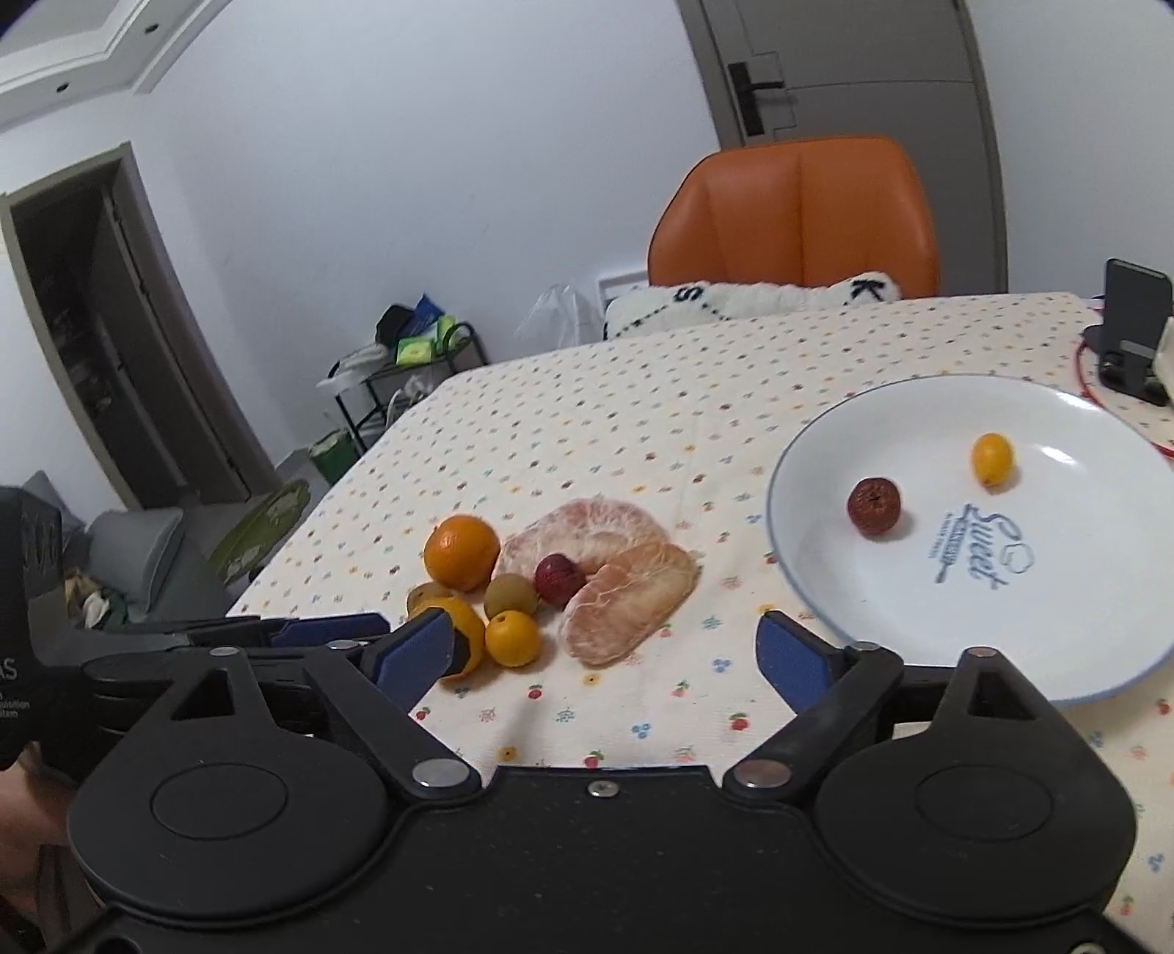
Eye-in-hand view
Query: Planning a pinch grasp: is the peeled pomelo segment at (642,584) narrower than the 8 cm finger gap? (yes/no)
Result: yes
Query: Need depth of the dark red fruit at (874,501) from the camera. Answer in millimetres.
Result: roughly 224 mm
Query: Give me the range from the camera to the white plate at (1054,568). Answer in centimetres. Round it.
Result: roughly 18 cm
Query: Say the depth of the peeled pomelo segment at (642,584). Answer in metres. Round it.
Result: roughly 0.24 m
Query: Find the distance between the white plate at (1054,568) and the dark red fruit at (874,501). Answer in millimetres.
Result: roughly 94 mm
